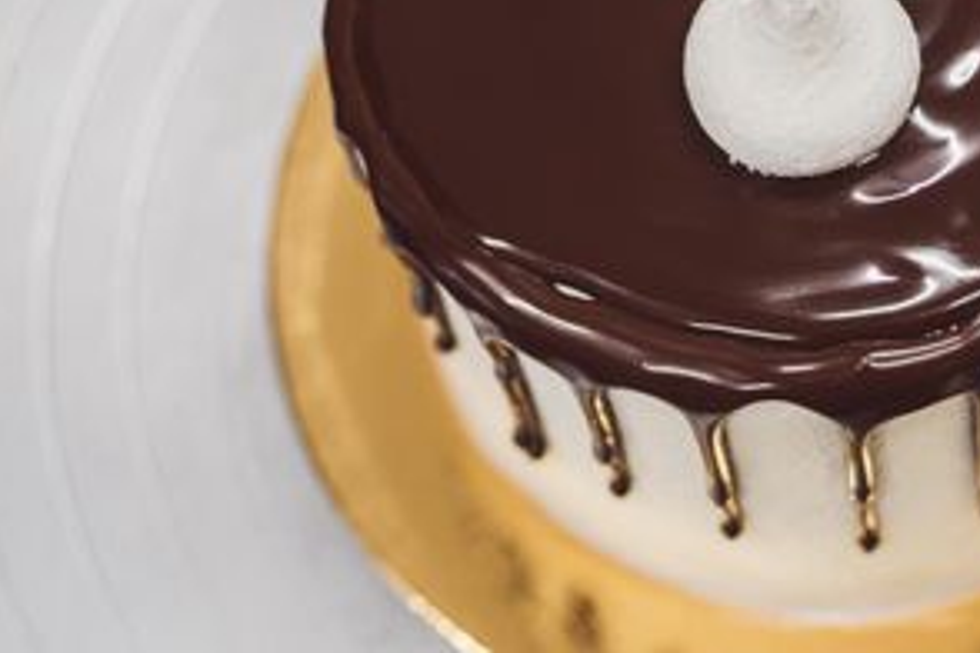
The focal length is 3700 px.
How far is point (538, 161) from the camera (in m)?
0.640
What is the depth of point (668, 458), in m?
0.655
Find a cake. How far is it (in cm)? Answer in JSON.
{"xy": [728, 171], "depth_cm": 63.4}
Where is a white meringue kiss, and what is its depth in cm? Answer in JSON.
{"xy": [801, 64], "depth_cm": 60.8}
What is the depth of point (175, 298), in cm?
76.0
